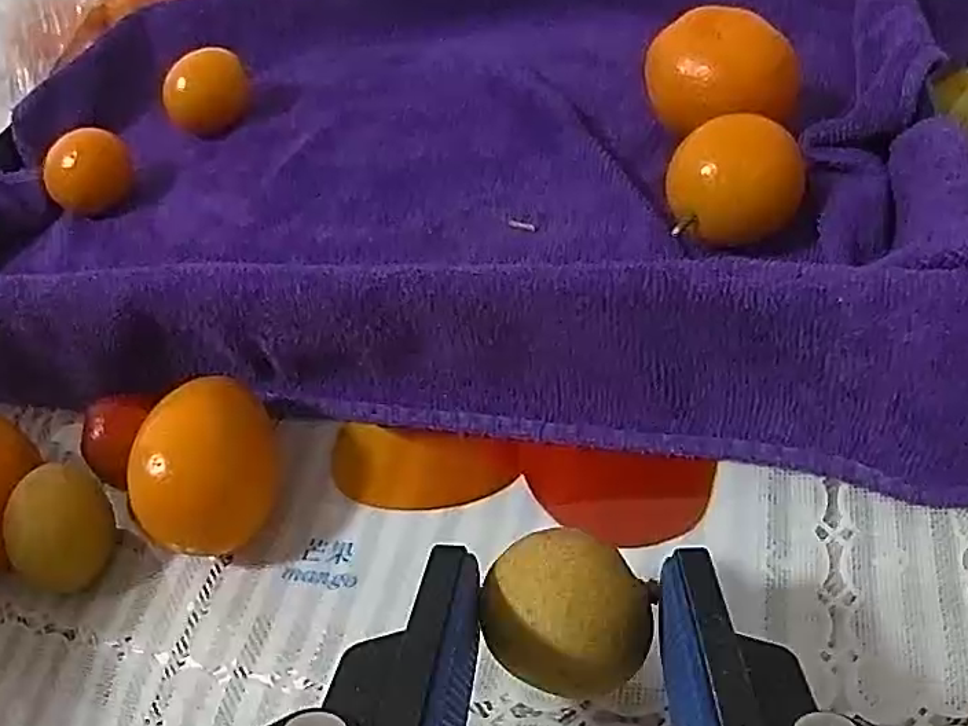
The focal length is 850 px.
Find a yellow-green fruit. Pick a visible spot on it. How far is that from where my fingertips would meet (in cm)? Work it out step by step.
Where the fingertips would meet: at (575, 590), depth ≈ 12.9 cm
Yellow-green fruit: at (568, 612), depth ≈ 10.8 cm
Forward = object depth - fingertip depth = 10.8 - 12.9 = -2.1 cm
Right of the fingertips ≈ -0.1 cm
Down from the fingertips ≈ -0.3 cm
Straight-line distance = sqrt(forward^2 + right^2 + down^2) = sqrt((-2.1)^2 + (-0.1)^2 + (-0.3)^2) = 2.1 cm
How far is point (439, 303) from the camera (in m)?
0.16
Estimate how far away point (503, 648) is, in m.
0.11
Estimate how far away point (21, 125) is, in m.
0.28
